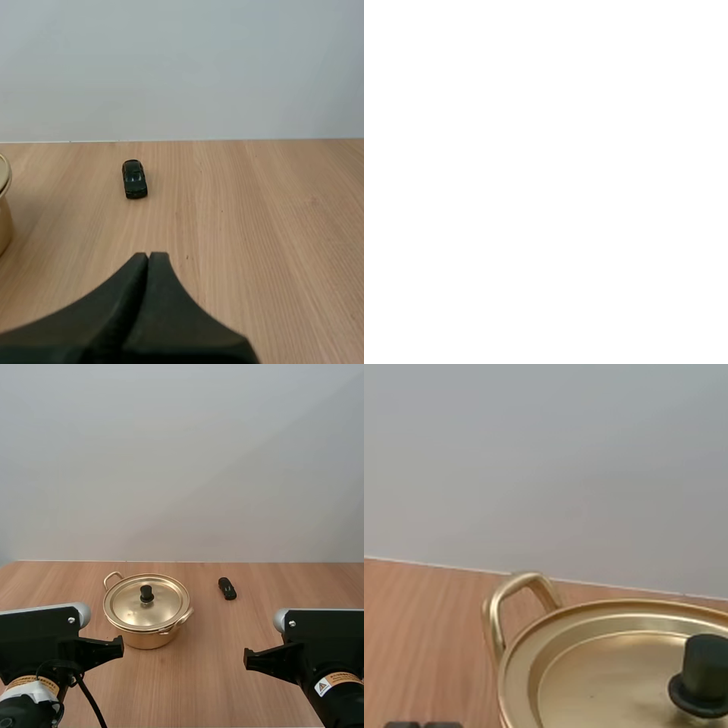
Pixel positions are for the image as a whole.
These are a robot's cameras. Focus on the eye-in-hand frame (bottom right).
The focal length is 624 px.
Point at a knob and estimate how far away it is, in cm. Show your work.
Position in the image: (707, 674)
Edge pixels: (694, 714), (725, 636)
Span in the image = √((725 - 694)² + (714 - 636)²) = 84 px
Actual span ≈ 3.4 cm
Distance = focal length × actual span / span in the image = 624 × 3.4 / 84 = 25.3 cm
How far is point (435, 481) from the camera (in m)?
0.475
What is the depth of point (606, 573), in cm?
49.9
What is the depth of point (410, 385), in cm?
43.9
